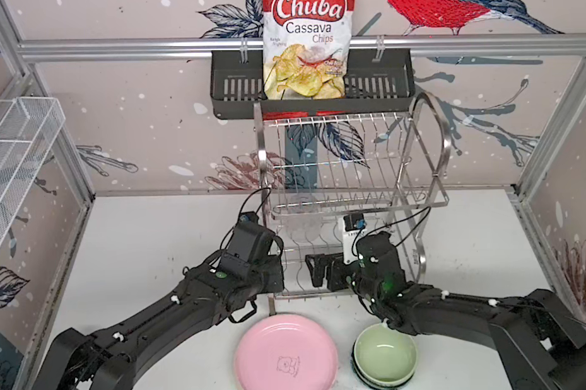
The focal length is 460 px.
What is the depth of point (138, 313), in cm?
54.7
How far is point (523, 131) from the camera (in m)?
1.145
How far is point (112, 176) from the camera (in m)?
1.241
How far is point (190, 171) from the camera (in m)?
1.236
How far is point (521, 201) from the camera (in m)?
1.276
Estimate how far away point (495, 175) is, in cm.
124.6
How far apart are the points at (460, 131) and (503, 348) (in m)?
0.763
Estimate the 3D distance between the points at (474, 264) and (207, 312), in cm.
75.1
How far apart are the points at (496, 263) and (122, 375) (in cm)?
92.7
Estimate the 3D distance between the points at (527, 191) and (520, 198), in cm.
2.7
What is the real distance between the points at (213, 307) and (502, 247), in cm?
81.0
